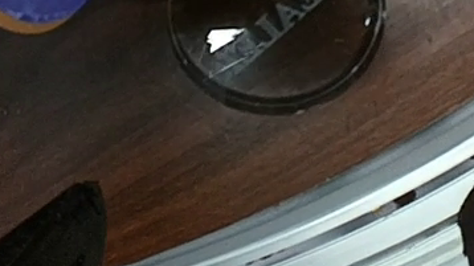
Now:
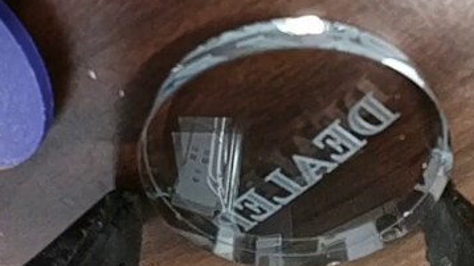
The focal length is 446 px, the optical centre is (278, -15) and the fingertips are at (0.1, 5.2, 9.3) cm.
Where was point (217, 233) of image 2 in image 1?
[215, 76]
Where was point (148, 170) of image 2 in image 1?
[171, 17]
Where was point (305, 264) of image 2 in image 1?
[278, 109]
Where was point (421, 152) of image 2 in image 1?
[364, 13]
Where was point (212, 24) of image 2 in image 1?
out of view
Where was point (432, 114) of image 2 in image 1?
out of view
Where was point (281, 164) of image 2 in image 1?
[266, 11]
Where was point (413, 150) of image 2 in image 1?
[358, 10]
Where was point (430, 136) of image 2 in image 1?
out of view
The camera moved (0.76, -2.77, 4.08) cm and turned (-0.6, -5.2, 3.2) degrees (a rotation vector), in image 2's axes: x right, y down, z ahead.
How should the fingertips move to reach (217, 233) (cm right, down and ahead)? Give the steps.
Same point in image 1: (215, 76)
Lens distortion: too large to triangulate
Depth: about 8.4 cm
Right of the camera: about -1.3 cm
Down from the camera: about 5.3 cm
From the fingertips = (right, down, depth) - fingertips = (-1.3, 5.3, 8.4) - (0.1, 5.2, 9.3) = (-1.4, 0.1, -0.9) cm
If I closed now, would that point be between the fingertips? yes
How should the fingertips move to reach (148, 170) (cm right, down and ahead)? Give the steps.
Same point in image 1: (171, 17)
Lens distortion: too large to triangulate
Depth: about 8.0 cm
Right of the camera: about -2.6 cm
Down from the camera: about 3.6 cm
From the fingertips = (right, down, depth) - fingertips = (-2.6, 3.6, 8.0) - (0.1, 5.2, 9.3) = (-2.7, -1.6, -1.3) cm
If I closed now, would that point be between the fingertips? no
